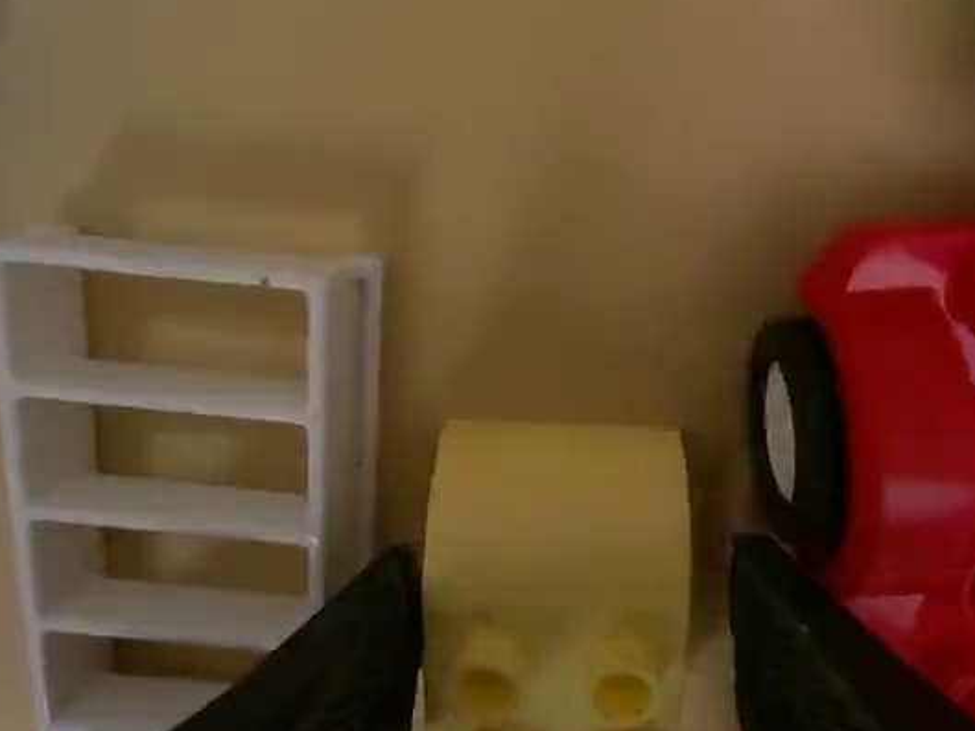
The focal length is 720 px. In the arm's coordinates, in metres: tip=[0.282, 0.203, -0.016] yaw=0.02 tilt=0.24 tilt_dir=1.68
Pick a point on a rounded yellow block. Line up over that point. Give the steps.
Rounded yellow block: pixel (555, 505)
Going straight down, the gripper lands at: (579, 579)
Gap right in the image: about -0.003 m
Gap up in the image: about 0.015 m
Image right, in the arm's axes = (cos(yaw), sin(yaw)) = (cos(0.02), sin(0.02)) = (1.000, 0.020)
Image up, in the arm's axes = (-sin(yaw), cos(yaw)) = (-0.020, 1.000)
Move = gap right * image right + gap up * image up = -0.003 * (1.000, 0.020) + 0.015 * (-0.020, 1.000) = (-0.003, 0.015) m
Goal = tip + move = (0.282, 0.203) + (-0.003, 0.015) = (0.279, 0.218) m
Distance to move = sqrt((-0.003)^2 + 0.015^2) = 0.015 m
Lined up before moving (within 0.02 m)? 0.015 < 0.02, so yes
